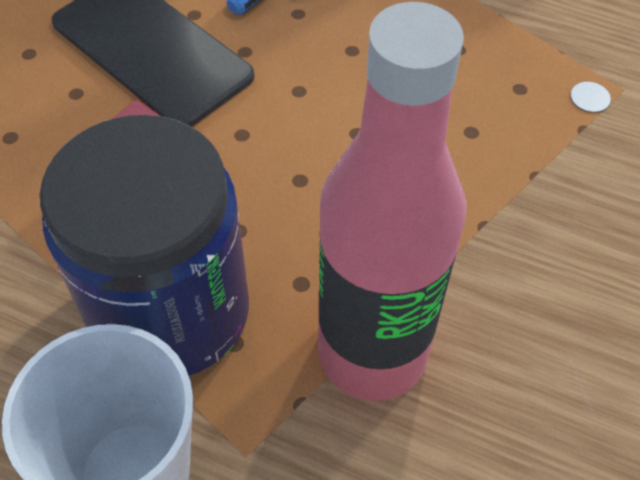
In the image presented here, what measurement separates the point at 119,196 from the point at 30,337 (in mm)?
140

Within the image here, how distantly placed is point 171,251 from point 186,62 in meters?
0.24

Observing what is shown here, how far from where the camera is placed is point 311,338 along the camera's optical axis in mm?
473

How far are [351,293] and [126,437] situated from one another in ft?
0.50

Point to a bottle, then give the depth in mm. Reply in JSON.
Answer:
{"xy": [392, 210], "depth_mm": 322}

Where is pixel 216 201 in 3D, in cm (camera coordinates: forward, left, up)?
(37.6, 4.5, 1.7)

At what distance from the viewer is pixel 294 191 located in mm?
527

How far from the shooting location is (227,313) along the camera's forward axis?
1.417 feet

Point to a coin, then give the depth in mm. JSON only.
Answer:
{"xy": [590, 97], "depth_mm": 568}

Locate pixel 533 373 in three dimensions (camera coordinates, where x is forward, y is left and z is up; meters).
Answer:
(0.463, -0.115, -0.072)

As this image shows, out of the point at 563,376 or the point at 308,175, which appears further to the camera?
the point at 308,175

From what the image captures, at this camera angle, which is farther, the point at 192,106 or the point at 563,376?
the point at 192,106

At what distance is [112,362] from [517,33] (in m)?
0.37

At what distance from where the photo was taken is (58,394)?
39.2 centimetres

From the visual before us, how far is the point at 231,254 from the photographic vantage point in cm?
40.3

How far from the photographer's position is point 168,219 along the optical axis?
0.37 m

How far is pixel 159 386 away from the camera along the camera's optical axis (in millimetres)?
403

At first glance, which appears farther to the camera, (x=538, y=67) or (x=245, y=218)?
(x=538, y=67)

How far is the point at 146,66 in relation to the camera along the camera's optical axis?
0.57 metres
